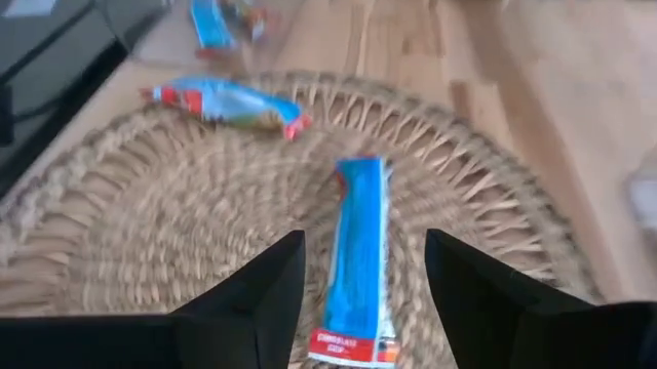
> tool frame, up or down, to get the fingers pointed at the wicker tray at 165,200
Shift down.
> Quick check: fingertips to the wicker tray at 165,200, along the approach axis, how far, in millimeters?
111 millimeters in the pointing direction.
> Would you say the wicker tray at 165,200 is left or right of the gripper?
Left, that's it.
